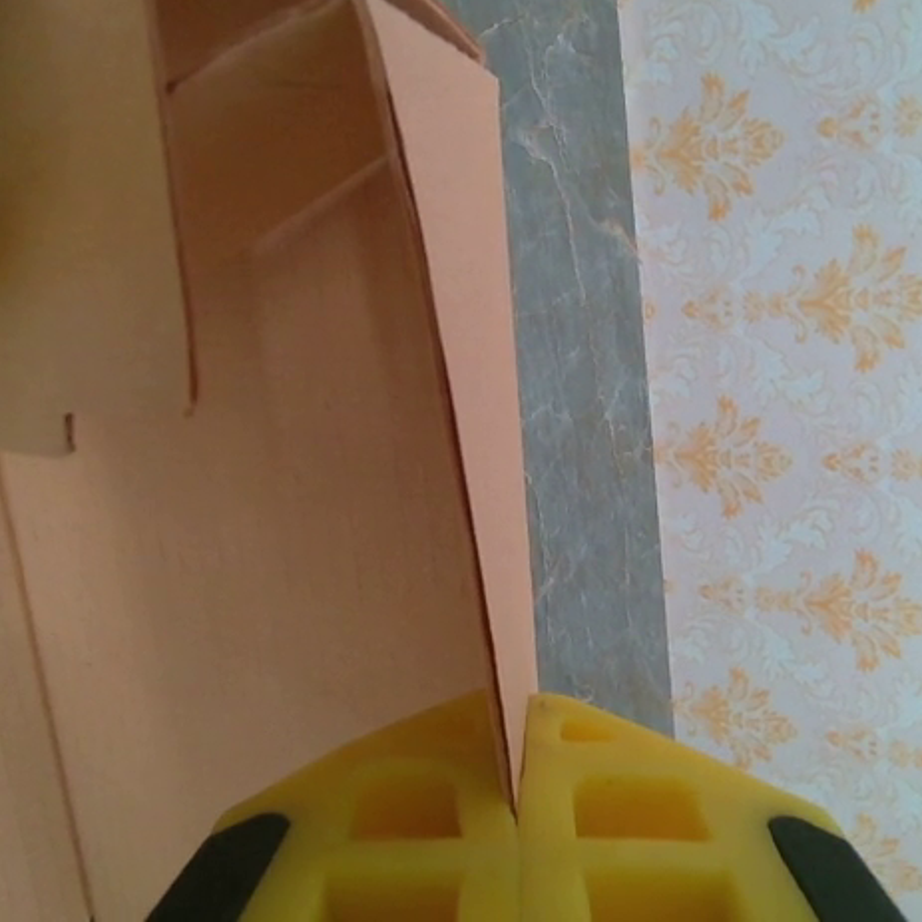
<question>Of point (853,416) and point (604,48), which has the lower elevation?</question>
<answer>point (604,48)</answer>
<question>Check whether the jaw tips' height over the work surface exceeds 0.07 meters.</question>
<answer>yes</answer>
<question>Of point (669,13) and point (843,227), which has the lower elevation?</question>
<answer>point (669,13)</answer>
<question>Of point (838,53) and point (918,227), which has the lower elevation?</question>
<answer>point (838,53)</answer>
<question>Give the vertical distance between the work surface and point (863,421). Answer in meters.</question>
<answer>0.096 meters</answer>
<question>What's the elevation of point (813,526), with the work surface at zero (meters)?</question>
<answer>0.074 meters</answer>
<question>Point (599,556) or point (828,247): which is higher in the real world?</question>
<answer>point (828,247)</answer>
